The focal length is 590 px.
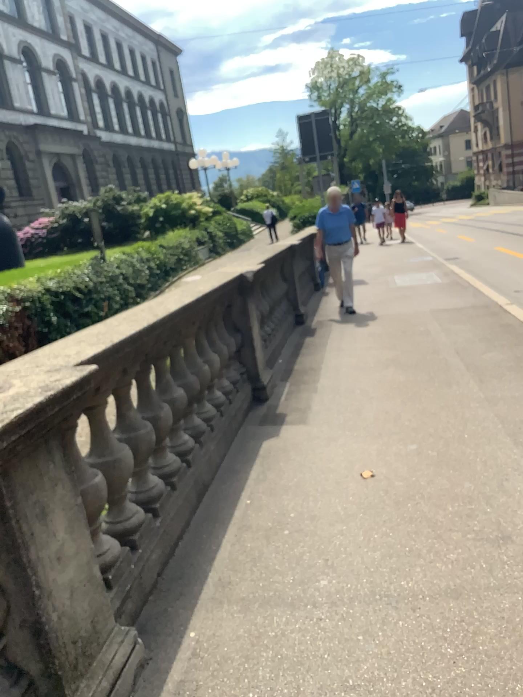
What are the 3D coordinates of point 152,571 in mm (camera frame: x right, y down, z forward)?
(-439, 941, 2389)

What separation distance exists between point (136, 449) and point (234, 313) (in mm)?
1990

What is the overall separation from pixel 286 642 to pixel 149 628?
0.50 metres

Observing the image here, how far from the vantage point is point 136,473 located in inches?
102

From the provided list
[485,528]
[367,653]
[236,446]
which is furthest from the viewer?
[236,446]

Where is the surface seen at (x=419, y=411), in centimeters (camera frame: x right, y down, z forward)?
(107, 47, 395)

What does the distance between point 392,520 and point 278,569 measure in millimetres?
611

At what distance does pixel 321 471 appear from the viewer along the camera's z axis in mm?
3270

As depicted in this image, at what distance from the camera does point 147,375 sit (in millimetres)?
2717

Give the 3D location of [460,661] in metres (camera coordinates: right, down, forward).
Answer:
(0.63, 1.01, 1.84)

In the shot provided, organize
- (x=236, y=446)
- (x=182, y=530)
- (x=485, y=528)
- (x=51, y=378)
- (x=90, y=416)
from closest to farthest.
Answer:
(x=51, y=378) < (x=90, y=416) < (x=485, y=528) < (x=182, y=530) < (x=236, y=446)

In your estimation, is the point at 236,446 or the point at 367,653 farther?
the point at 236,446

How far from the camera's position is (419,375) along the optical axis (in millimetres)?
4633

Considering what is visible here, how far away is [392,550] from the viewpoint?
2.46m

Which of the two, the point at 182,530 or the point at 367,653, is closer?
the point at 367,653

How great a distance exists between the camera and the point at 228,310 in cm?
427

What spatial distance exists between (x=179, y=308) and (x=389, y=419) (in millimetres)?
1698

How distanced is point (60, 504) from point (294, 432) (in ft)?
7.71

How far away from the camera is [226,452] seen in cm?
367

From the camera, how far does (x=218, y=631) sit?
82.0 inches

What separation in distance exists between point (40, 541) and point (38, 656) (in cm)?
32

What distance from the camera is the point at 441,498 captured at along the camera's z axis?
9.27 feet
